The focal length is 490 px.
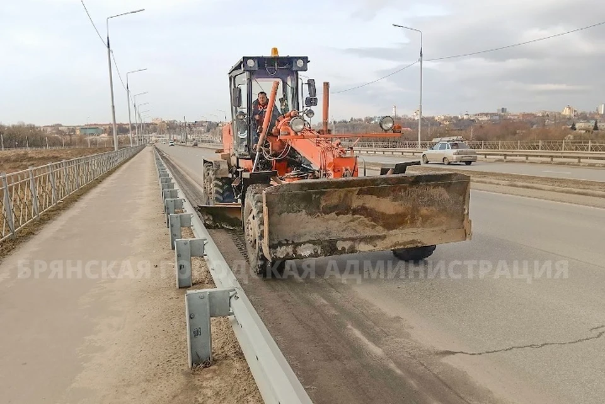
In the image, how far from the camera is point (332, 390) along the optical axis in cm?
362

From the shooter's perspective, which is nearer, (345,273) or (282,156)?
(345,273)

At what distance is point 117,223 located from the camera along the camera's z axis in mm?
10758

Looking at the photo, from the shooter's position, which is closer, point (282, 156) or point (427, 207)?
point (427, 207)

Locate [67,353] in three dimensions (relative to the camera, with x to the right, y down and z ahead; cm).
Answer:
(-206, 132, 427)

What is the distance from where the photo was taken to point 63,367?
4.00 metres

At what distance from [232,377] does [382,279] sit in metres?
2.97

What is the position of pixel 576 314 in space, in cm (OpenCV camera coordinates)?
(276, 113, 492)

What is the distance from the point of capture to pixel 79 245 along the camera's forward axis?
8.65m

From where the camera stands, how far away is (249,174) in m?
7.47

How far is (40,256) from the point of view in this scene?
793 cm

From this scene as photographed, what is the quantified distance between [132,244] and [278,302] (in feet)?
13.3

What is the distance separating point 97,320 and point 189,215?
221cm

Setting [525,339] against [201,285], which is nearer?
[525,339]

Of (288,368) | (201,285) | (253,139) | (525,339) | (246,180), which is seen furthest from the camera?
(253,139)

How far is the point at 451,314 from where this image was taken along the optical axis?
16.3ft

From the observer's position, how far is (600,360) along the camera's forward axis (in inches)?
155

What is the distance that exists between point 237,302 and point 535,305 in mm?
3423

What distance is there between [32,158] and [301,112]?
5134 centimetres

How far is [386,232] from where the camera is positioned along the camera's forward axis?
5918 mm

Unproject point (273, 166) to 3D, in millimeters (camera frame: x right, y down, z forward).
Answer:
(-517, -618, 8609)

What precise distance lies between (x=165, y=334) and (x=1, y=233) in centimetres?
666

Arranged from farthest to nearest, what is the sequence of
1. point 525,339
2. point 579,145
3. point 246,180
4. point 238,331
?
point 579,145
point 246,180
point 525,339
point 238,331
